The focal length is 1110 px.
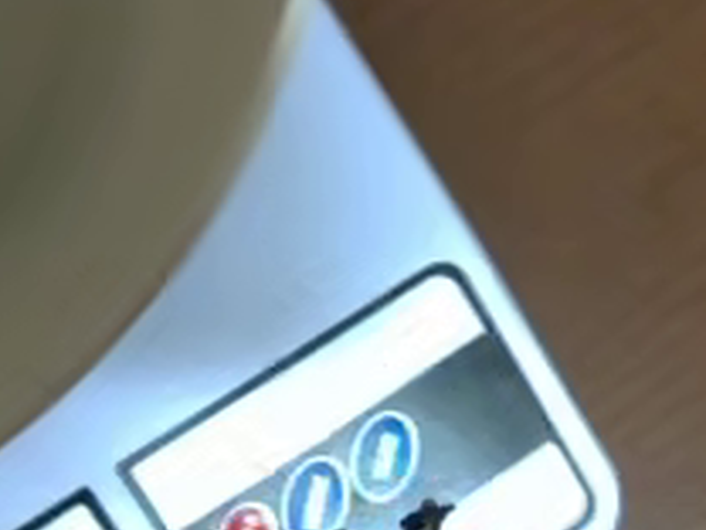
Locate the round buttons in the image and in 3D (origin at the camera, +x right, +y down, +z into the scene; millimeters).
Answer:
[320, 497], at (-5, 40, 193)

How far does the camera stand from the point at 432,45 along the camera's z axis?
0.723 feet

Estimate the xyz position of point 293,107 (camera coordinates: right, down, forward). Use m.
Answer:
(-0.010, -0.028, 0.193)

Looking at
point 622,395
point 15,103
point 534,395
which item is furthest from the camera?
point 622,395

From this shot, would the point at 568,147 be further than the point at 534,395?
Yes

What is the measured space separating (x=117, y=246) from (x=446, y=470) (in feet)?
0.298

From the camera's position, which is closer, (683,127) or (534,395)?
(534,395)

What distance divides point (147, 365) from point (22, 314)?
0.175ft

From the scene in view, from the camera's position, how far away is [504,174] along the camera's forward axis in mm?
220

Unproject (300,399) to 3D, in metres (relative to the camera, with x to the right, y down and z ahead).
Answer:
(-0.009, 0.023, 0.192)

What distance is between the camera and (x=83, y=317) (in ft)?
0.384

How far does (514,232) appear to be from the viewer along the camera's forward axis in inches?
8.62

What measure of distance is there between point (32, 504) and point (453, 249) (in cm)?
8.3

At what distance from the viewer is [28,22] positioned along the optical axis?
17.4 centimetres

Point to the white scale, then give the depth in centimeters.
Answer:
(402, 236), 19.5 centimeters

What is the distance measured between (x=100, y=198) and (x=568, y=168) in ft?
0.353

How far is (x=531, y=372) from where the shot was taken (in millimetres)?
198

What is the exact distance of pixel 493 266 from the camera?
0.715 ft

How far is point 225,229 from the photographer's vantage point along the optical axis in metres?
0.191
